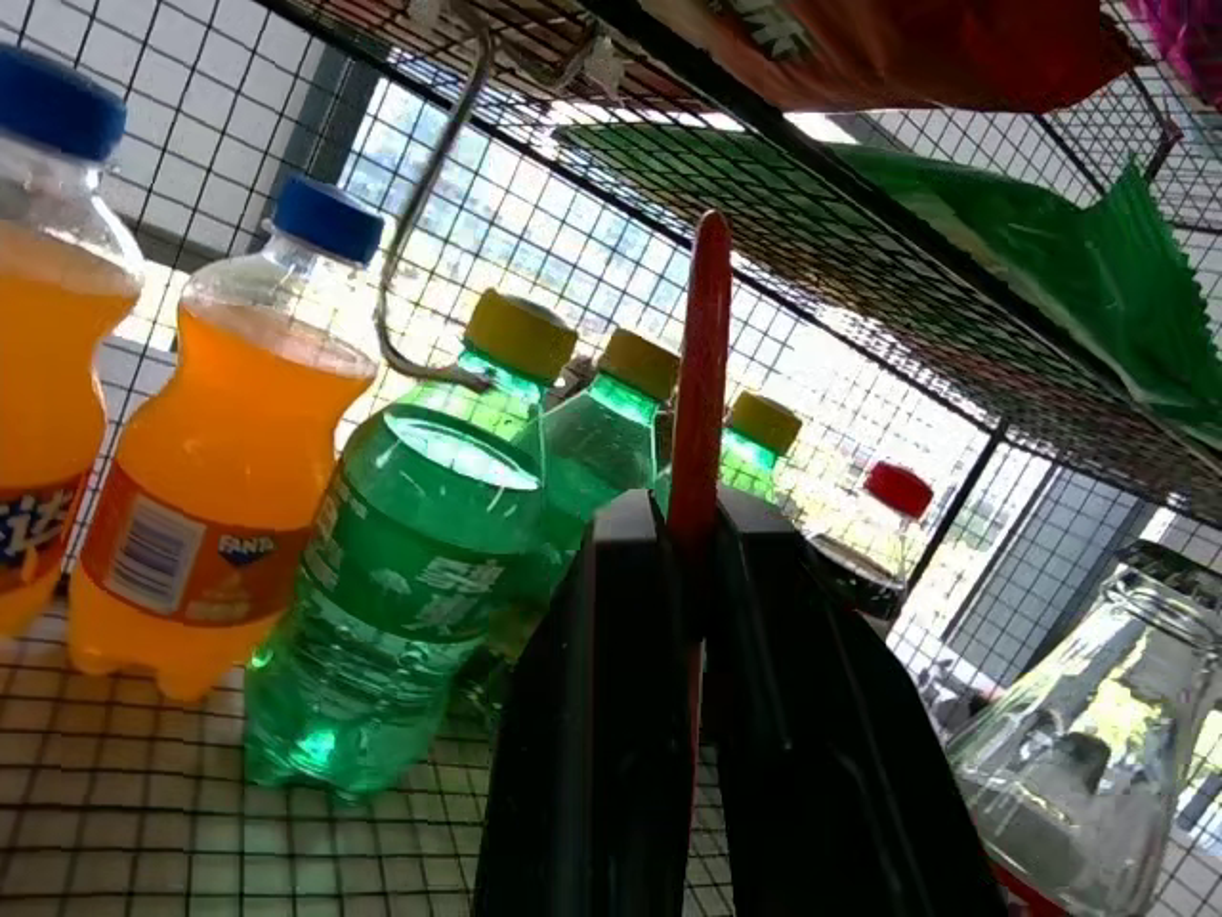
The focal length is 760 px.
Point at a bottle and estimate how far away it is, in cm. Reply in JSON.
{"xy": [222, 467], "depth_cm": 21.2}
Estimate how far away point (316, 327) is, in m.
0.215
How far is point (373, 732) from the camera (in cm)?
22.1
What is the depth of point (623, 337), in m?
0.278
